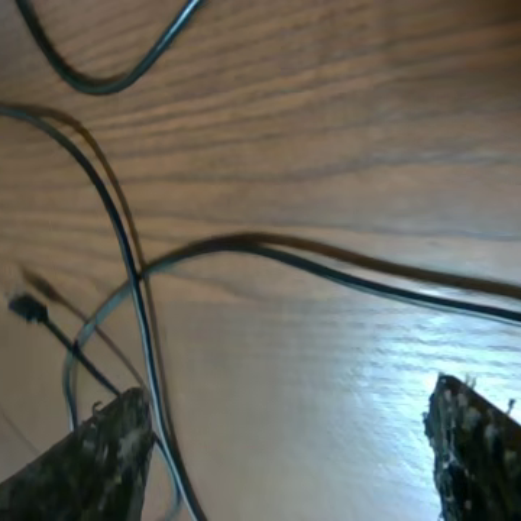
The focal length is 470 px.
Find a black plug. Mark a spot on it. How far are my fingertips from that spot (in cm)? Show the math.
Where the fingertips would meet: at (275, 430), depth ~ 9.5 cm
Black plug: at (31, 310), depth ~ 29.2 cm
Ahead = object depth - fingertip depth = 29.2 - 9.5 = 19.7 cm
Right of the fingertips ~ -15.3 cm
Down from the fingertips ~ -0.2 cm
Total distance = sqrt(ahead**2 + right**2 + down**2) = sqrt(19.7**2 + (-15.3)**2 + (-0.2)**2) = 24.9 cm
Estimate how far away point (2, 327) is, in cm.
32.8
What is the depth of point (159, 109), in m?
0.206
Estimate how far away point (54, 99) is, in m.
0.238
